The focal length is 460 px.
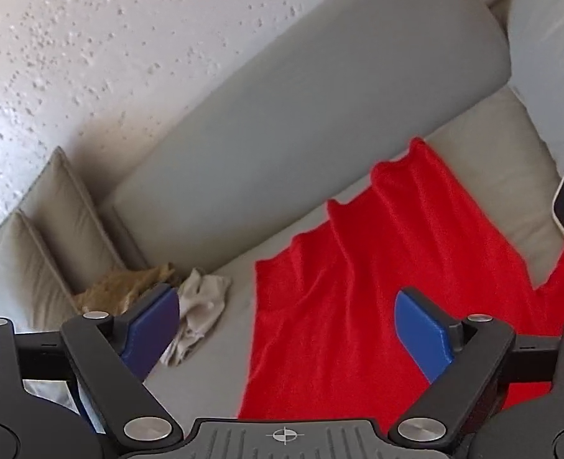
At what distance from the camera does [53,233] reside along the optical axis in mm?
1037

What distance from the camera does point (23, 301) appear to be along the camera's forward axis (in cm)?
100.5

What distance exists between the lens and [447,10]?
0.595 metres

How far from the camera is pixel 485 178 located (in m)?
0.506

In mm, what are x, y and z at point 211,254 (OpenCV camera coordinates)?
(-147, 52, 960)

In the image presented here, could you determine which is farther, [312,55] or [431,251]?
[312,55]

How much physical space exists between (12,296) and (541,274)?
1142 mm

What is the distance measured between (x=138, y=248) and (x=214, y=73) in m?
0.449

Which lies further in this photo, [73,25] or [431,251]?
[73,25]

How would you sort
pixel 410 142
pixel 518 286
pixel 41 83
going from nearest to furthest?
pixel 518 286 → pixel 410 142 → pixel 41 83

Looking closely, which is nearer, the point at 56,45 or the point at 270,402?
the point at 270,402

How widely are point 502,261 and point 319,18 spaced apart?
49.2 cm

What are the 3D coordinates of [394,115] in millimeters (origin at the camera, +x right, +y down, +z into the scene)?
(174, -174, 686)

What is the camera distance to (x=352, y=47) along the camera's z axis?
0.677 meters

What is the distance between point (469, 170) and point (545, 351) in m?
0.495

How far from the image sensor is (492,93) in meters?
0.607

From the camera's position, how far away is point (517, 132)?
515 millimetres

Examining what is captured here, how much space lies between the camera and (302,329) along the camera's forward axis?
578 mm

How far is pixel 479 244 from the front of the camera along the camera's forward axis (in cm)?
43.9

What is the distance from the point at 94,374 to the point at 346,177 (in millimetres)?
709

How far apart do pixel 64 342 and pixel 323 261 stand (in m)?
0.569

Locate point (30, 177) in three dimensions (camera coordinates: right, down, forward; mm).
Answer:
(-728, -137, 1198)

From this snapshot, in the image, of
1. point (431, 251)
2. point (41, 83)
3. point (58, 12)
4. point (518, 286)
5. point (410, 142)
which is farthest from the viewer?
point (41, 83)
